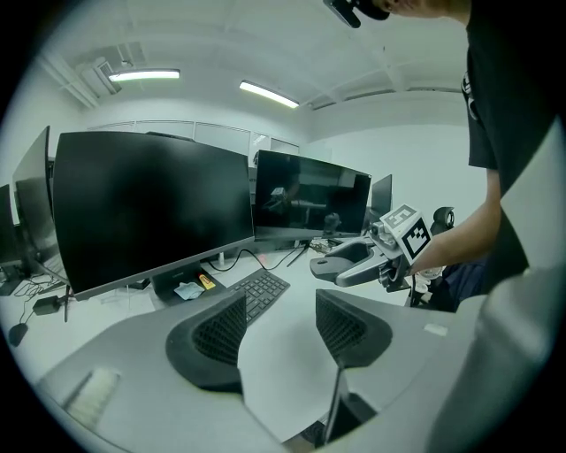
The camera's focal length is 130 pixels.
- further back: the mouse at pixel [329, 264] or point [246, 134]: Point [246, 134].
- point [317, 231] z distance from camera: 64.1 centimeters.
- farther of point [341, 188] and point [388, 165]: Point [388, 165].
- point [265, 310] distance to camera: 32.9 centimeters.
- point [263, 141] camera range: 283.6 centimeters.
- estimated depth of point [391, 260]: 17.9 centimeters.
